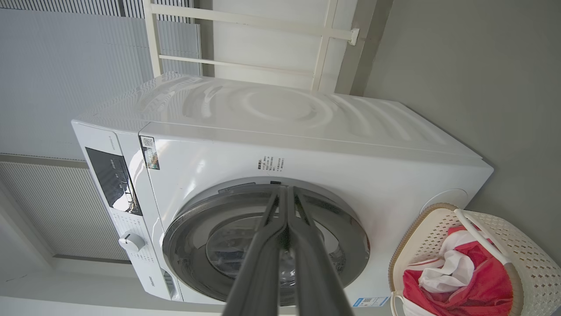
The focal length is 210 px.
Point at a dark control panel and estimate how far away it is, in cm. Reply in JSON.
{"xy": [112, 180], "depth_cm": 45.5}
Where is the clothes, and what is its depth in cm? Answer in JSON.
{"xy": [482, 285], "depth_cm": 37.5}
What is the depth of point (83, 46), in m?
1.093
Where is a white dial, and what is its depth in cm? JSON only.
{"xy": [130, 242], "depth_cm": 53.3}
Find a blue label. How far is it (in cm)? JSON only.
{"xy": [371, 301], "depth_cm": 71.1}
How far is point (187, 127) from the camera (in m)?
0.417
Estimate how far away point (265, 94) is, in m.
0.646
